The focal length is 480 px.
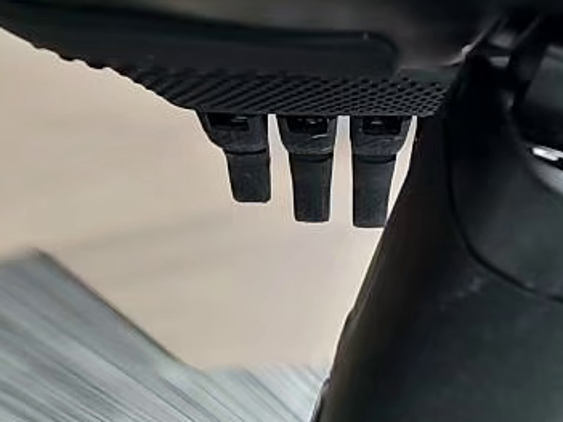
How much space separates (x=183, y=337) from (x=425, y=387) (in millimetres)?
809

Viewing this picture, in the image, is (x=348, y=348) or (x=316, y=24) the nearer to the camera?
(x=316, y=24)

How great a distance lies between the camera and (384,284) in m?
0.070

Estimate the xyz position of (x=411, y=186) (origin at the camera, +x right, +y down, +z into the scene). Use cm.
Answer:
(1.8, -0.3, 6.6)

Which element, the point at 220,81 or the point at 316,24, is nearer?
the point at 316,24

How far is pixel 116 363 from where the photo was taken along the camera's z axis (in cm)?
77.3

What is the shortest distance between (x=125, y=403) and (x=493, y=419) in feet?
2.606

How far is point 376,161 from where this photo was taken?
0.146 metres

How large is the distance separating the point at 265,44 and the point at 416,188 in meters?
0.027

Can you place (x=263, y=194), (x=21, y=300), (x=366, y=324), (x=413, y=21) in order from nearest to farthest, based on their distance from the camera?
(x=413, y=21) → (x=366, y=324) → (x=263, y=194) → (x=21, y=300)

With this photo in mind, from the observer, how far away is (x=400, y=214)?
0.224 feet

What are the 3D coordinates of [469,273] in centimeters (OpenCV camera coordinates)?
(2.3, 0.8, 5.7)

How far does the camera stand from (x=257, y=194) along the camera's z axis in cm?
20.1

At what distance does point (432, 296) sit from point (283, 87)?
0.046 m

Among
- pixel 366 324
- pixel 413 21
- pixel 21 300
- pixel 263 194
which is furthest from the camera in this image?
pixel 21 300

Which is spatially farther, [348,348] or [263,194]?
[263,194]

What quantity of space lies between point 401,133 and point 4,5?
0.303ft

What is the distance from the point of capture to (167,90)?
3.60 inches

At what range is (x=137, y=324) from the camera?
81.4 cm

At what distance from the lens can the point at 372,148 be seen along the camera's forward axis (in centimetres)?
13.8

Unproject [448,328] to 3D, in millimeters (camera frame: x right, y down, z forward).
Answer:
(22, 15, 62)

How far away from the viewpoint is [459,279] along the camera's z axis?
5.8 centimetres
